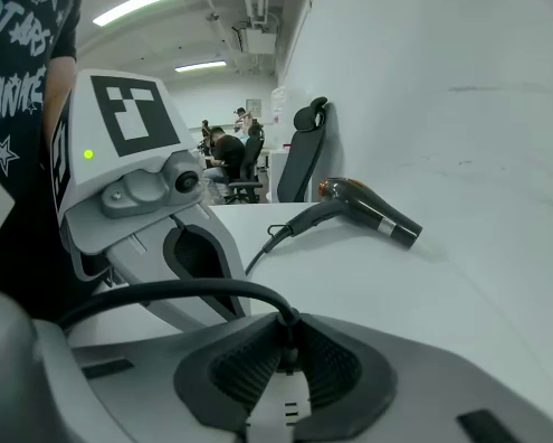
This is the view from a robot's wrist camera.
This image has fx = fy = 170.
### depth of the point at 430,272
I'd estimate 19.5 centimetres.

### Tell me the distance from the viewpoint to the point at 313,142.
Roughly 76.4 centimetres from the viewpoint.

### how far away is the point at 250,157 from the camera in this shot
The point at 250,157 sits about 221.2 centimetres away.

